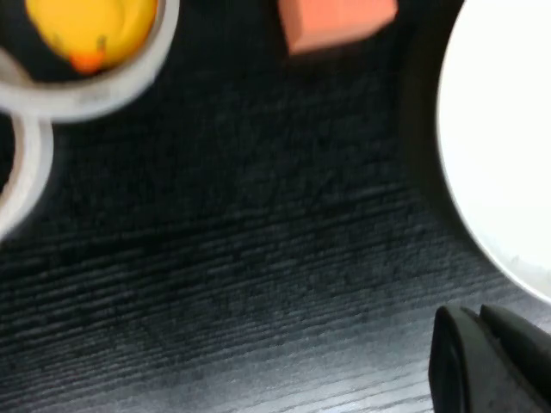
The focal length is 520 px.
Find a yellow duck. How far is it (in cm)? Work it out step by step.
Pixel: (95, 33)
Opposite edges: (40, 36), (146, 36)
Size in pixels = 146 − 40 = 106 px
Actual size ≈ 3.7 cm
Depth = focal length × actual size / size in pixels = 520 × 3.7 / 106 = 18.2 cm
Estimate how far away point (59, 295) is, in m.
0.22
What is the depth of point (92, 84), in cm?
18.9
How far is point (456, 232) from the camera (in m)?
0.24
